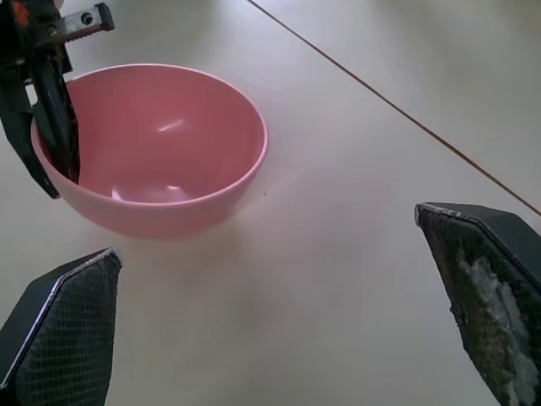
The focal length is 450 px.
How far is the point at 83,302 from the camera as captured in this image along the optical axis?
0.078m

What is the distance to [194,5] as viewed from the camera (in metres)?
0.424

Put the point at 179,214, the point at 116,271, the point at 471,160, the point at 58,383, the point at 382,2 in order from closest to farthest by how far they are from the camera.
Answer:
the point at 58,383
the point at 116,271
the point at 179,214
the point at 471,160
the point at 382,2

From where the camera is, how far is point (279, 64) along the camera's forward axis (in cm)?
37.7

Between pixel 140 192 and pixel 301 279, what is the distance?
11.5 centimetres

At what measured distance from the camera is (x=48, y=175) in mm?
222

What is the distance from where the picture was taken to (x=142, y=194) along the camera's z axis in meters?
0.282

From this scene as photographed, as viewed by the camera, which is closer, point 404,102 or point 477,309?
point 477,309

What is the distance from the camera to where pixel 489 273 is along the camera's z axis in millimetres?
75

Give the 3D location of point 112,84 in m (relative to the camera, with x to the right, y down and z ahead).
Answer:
(-0.094, -0.071, 0.263)

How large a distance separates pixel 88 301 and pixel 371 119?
0.293 metres

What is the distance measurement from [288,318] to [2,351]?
19.3 cm

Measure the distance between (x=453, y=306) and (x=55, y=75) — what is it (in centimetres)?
21.5

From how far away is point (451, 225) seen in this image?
0.287 feet

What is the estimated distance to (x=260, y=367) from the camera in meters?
0.224

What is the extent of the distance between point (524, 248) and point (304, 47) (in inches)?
13.81

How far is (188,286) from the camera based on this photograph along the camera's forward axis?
24.6cm

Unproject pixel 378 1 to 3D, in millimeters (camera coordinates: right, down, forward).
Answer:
(98, -185, 429)

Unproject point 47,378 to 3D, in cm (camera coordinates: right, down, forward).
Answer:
(-3.3, 2.6, 6.3)

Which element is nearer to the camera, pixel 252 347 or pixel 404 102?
pixel 252 347

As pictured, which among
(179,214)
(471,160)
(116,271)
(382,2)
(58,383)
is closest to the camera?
(58,383)

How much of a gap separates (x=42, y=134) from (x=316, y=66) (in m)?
0.229
